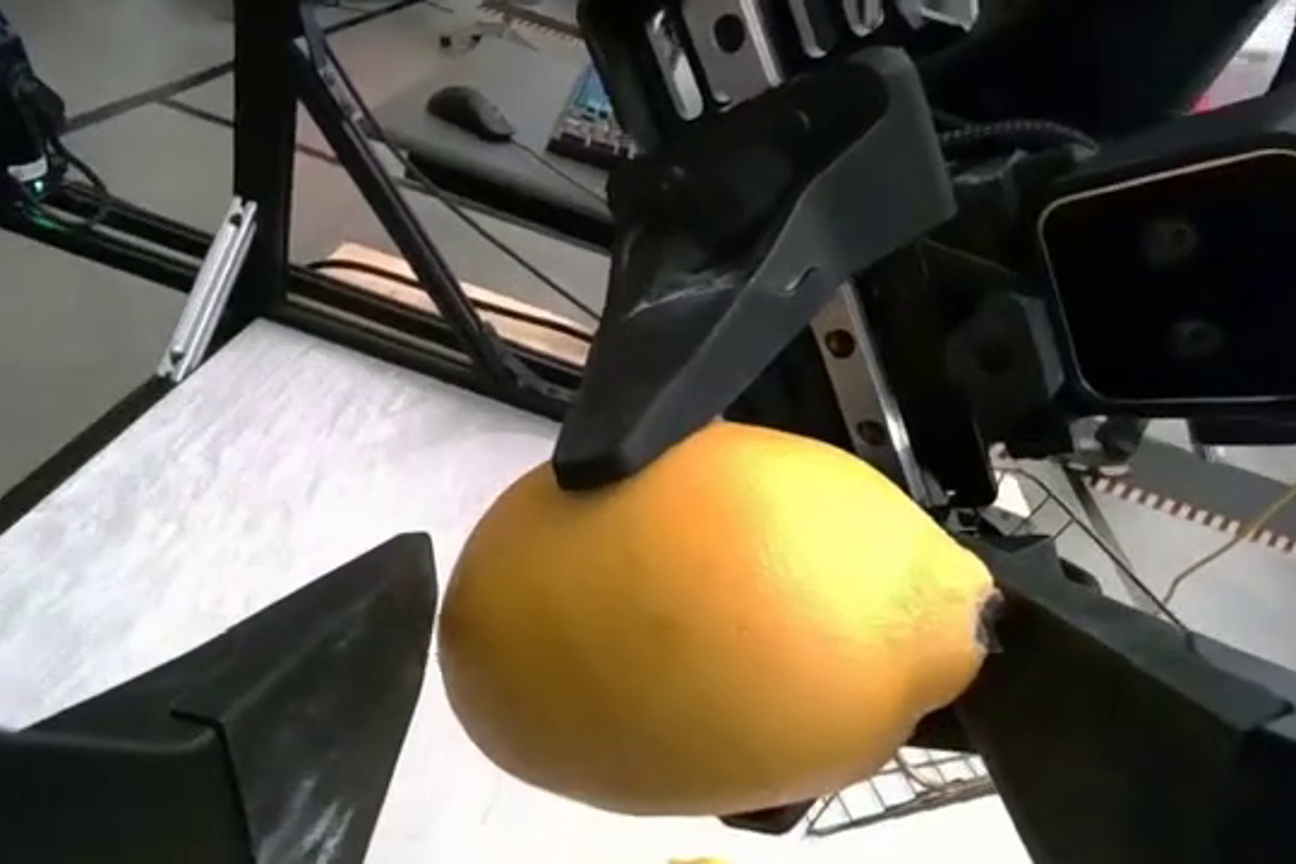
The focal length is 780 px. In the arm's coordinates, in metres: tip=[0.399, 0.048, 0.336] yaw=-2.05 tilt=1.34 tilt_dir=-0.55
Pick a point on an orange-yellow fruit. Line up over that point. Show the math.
Orange-yellow fruit: at (709, 615)
Spot straight below the gripper: (679, 568)
Error right in the image ≈ -0.003 m
Error up in the image ≈ -0.021 m
Image right, in the arm's axes = (cos(yaw), sin(yaw)) = (cos(-2.05), sin(-2.05)) = (-0.461, -0.887)
Image up, in the arm's axes = (-sin(yaw), cos(yaw)) = (0.887, -0.461)
Move = error right × image right + error up × image up = -0.003 × (-0.461, -0.887) + (-0.021) × (0.887, -0.461) = (-0.017, 0.012) m
New position = tip + move = (0.399, 0.048) + (-0.017, 0.012) = (0.382, 0.060) m
Distance to move = √((-0.017)² + 0.012²) = 0.021 m
Lined up to begin with (within 0.02 m)? 0.021 ≥ 0.02, so no
